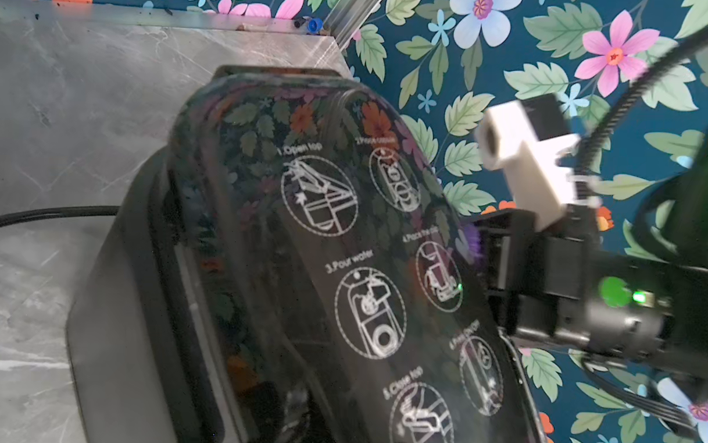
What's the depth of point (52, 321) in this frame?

9.8 in.

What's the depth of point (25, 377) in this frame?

9.1 in.

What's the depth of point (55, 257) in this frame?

10.4 in.

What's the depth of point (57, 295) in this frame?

10.1 in.

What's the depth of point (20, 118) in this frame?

11.3 in.

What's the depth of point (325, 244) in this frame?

4.5 in.

